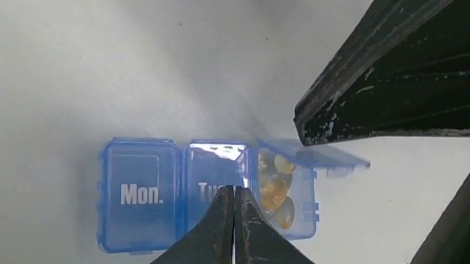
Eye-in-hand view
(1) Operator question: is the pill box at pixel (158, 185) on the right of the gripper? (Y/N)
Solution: N
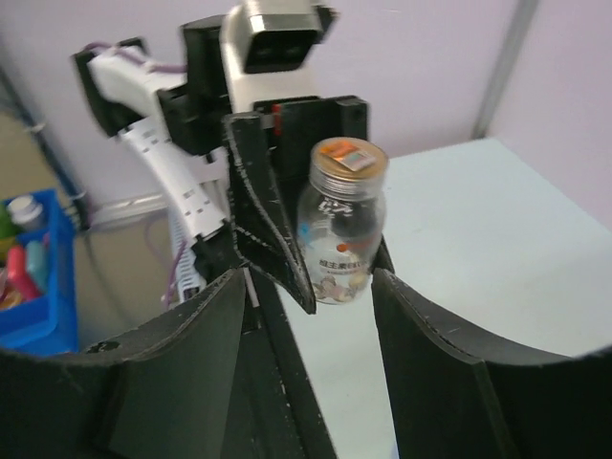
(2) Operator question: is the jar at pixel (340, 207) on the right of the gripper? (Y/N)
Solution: Y
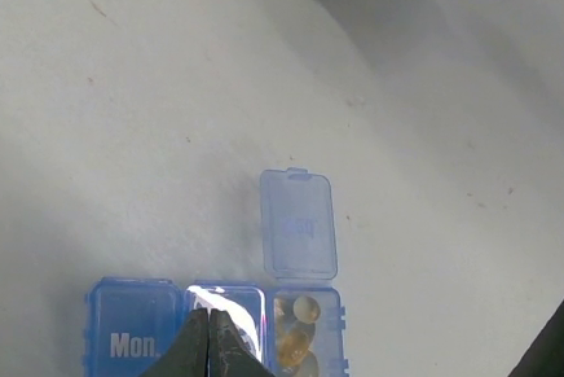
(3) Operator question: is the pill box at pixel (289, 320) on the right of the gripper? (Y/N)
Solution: Y
